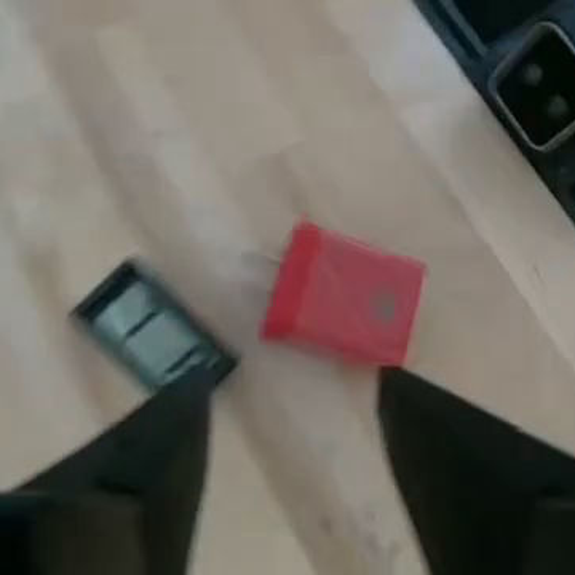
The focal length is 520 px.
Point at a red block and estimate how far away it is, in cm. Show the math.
Location: (348, 286)
Opposite edges: (276, 277), (414, 319)
Size in the image = sqrt((414 - 276)**2 + (319 - 277)**2) = 144 px
Actual size ~ 5.8 cm
Depth = focal length * actual size / size in the image = 520 * 5.8 / 144 = 20.9 cm
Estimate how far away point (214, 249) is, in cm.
23.9
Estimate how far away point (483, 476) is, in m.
0.067
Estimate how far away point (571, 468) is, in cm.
6.4
